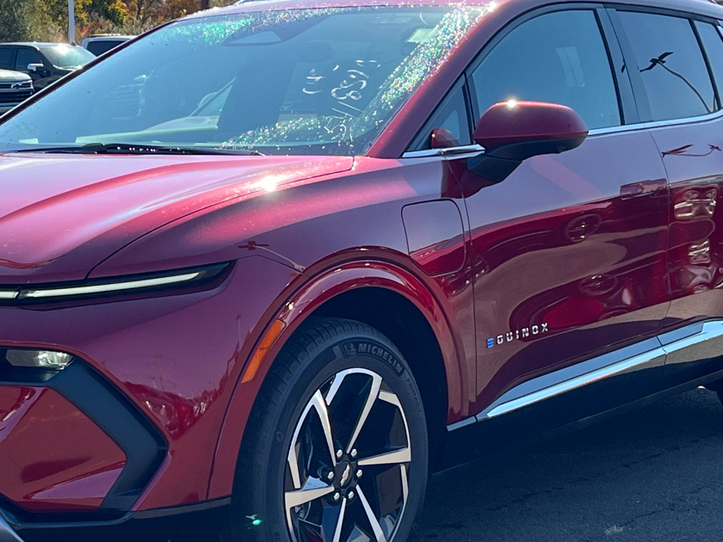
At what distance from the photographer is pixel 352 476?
149 inches

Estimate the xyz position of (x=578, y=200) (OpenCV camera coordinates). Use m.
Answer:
(0.69, -0.22, 4.54)

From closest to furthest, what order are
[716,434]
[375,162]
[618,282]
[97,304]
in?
[97,304] → [375,162] → [618,282] → [716,434]

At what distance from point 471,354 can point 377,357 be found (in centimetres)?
43

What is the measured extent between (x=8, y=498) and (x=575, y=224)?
2112 mm

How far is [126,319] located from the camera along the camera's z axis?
3.19 meters

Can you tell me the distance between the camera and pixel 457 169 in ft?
13.6

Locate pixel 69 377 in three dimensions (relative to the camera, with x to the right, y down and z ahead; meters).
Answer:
(-0.66, 0.24, 3.13)

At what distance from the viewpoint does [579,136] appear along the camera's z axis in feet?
13.6

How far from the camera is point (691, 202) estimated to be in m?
5.13

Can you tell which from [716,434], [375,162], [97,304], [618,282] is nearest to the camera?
[97,304]

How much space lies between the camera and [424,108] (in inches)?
165

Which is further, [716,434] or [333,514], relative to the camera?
[716,434]

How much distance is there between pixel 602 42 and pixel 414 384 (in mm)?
1741

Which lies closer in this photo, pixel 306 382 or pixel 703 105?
pixel 306 382

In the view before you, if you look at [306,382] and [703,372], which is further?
[703,372]

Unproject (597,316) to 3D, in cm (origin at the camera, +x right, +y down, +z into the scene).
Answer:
(77, 15, 465)

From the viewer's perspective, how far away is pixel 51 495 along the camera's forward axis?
315cm

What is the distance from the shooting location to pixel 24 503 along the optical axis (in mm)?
3155

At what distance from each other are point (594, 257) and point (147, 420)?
1.90 m

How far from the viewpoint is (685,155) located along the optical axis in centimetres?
516

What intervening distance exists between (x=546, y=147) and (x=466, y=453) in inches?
37.1

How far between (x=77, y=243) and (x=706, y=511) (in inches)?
105
